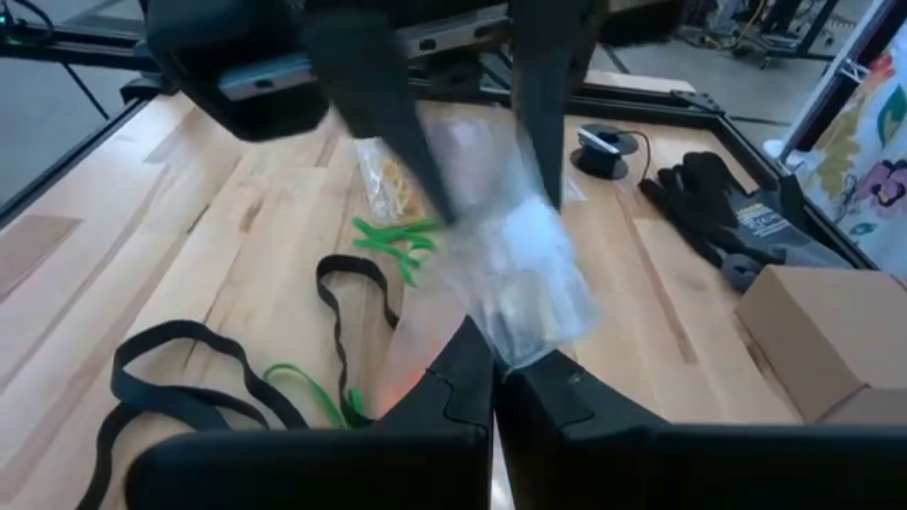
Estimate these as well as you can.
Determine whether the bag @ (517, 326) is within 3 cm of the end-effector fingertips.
yep
